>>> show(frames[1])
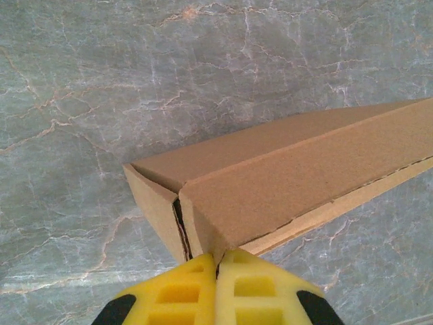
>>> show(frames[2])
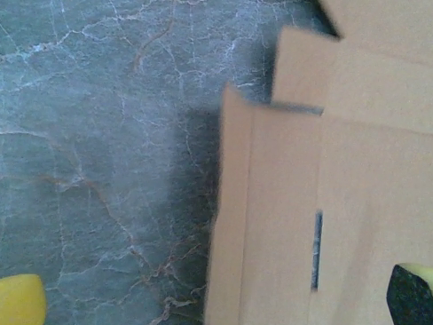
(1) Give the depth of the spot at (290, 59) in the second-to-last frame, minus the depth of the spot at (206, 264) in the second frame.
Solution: 137 mm
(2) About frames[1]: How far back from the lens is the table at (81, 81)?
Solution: 210 mm
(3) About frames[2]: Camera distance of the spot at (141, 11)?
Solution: 148 mm
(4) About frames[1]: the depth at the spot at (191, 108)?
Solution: 251 mm
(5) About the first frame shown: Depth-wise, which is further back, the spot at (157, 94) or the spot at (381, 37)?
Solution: The spot at (381, 37)
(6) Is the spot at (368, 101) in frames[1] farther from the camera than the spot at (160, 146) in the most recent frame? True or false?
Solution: True
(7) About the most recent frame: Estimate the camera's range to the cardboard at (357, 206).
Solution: 189 mm
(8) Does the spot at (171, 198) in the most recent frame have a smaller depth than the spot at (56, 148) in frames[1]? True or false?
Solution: True
